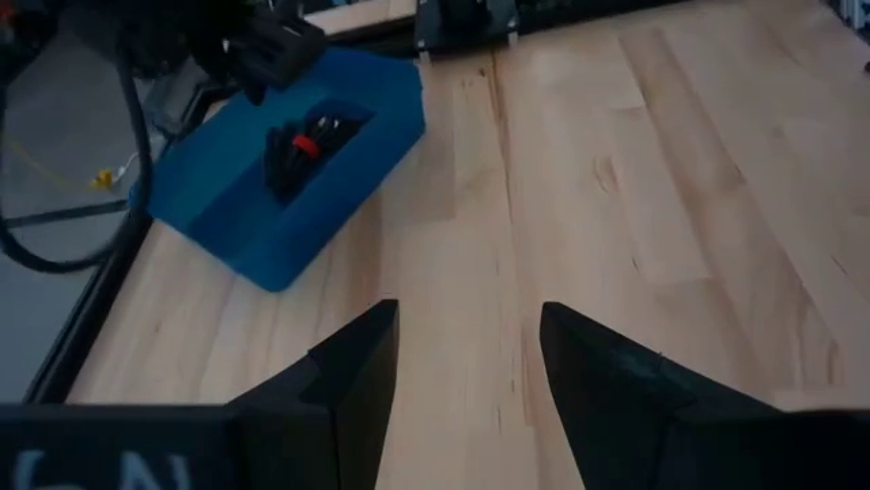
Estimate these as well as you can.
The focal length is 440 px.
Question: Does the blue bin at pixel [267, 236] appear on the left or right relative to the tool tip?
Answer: left

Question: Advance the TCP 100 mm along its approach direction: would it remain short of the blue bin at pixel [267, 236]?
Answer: yep

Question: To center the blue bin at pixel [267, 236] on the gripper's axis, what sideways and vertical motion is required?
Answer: 145 mm to the left, 52 mm down

